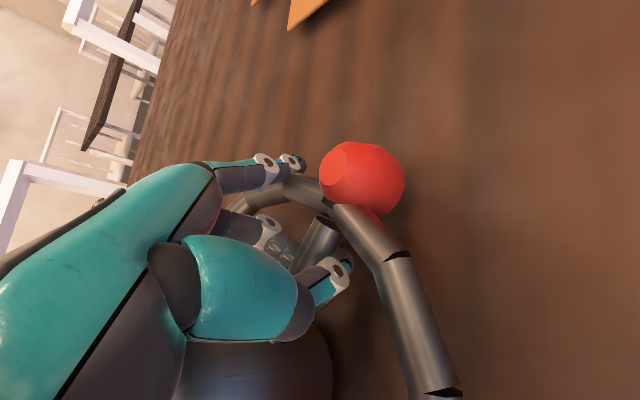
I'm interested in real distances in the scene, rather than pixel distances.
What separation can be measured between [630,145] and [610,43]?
0.100ft

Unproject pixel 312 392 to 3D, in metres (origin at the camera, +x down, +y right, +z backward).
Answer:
(0.068, -0.003, -0.110)

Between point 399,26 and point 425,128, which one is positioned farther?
point 399,26

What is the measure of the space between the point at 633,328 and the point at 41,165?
2.248 ft

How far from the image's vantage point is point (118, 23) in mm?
3109

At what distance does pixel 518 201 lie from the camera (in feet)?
0.301

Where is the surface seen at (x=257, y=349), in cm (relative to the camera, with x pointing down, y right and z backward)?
(4.9, -2.1, -10.2)

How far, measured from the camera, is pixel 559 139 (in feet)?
0.289

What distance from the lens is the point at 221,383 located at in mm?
89

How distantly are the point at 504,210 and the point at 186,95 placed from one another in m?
0.389

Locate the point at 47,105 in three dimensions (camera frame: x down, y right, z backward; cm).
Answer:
(-112.3, -324.0, -370.2)

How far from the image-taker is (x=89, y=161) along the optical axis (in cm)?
392.6

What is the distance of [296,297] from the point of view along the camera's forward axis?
0.071 meters

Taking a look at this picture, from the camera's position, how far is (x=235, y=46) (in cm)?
30.1

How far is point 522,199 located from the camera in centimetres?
9.1

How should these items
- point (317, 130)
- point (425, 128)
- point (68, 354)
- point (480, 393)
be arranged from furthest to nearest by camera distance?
point (317, 130) > point (425, 128) > point (480, 393) > point (68, 354)

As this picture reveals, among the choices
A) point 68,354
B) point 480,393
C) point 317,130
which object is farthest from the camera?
point 317,130

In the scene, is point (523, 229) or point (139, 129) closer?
point (523, 229)

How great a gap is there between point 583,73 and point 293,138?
13.4cm

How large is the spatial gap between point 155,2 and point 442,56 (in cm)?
395.5

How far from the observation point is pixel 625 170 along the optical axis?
7.6 centimetres

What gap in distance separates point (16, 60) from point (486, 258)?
519.0 centimetres

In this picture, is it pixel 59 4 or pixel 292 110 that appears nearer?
pixel 292 110
